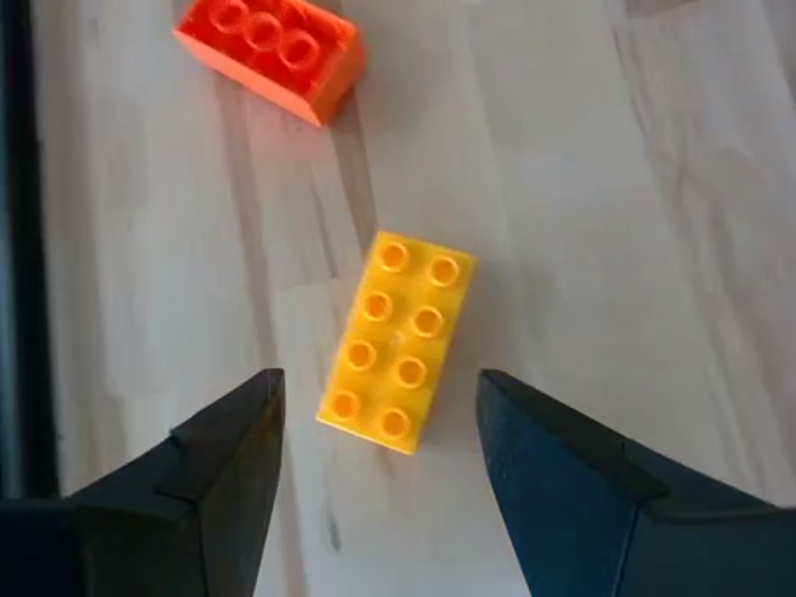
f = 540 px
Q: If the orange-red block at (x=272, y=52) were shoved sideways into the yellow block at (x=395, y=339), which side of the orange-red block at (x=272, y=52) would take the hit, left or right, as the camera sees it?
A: Right
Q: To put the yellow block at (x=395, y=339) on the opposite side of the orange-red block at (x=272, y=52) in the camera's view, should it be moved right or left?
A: Left
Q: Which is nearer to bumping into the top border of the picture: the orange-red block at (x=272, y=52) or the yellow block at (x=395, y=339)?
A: The orange-red block
